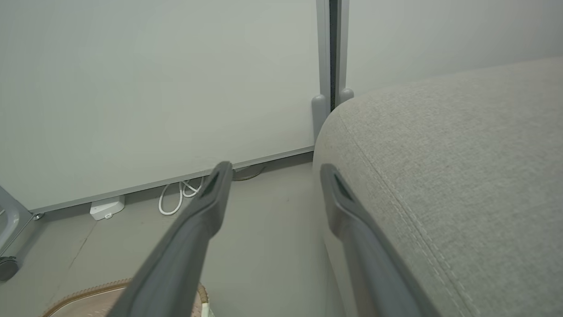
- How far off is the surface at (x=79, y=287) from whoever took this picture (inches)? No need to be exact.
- 20 inches
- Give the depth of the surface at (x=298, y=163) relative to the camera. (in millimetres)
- 769 millimetres
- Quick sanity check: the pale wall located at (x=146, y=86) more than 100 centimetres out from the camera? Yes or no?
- no
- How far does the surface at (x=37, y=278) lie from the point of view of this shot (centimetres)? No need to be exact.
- 54 centimetres
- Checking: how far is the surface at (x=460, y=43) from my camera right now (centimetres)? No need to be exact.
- 58 centimetres
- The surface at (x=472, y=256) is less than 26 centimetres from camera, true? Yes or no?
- yes
